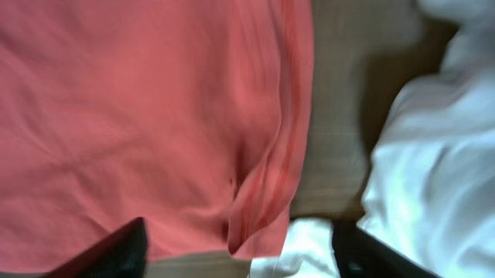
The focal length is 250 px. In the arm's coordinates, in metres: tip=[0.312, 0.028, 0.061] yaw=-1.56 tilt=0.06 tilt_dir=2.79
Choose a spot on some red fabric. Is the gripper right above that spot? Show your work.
Red fabric: at (155, 93)
Spot straight below the gripper: (248, 141)
Offset right in the picture ≈ -0.054 m
Offset up in the picture ≈ 0.031 m
Picture right, in the arm's axes = (cos(yaw), sin(yaw)) = (cos(-1.56), sin(-1.56)) = (0.011, -1.000)
Picture up, in the arm's axes = (-sin(yaw), cos(yaw)) = (1.000, 0.011)
Move = offset right × picture right + offset up × picture up = -0.054 × (0.011, -1.000) + 0.031 × (1.000, 0.011) = (0.030, 0.054) m
Goal = tip + move = (0.312, 0.028) + (0.030, 0.054) = (0.342, 0.082) m
Distance to move = √(0.030² + 0.054²) = 0.062 m
Lined up (within 0.02 m)? 0.062 ≥ 0.02, so no
